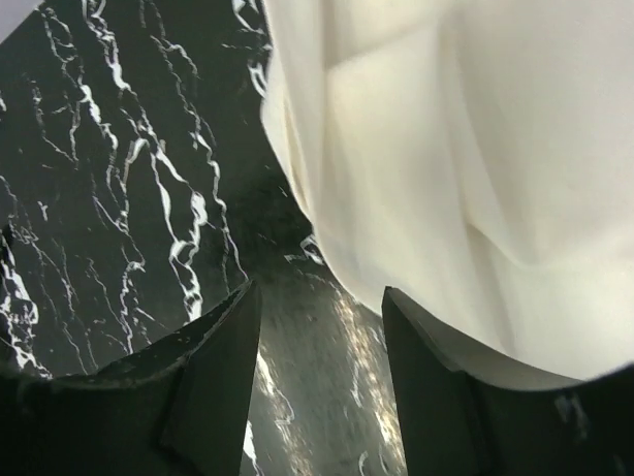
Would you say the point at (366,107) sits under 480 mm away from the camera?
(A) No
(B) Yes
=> B
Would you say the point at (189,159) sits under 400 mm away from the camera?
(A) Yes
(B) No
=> A
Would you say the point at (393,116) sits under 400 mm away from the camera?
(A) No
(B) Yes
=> B
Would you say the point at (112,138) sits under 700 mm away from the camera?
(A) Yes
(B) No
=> A
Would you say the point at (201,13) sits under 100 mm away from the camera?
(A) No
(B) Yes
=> A
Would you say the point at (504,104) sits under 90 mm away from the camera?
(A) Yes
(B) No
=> B
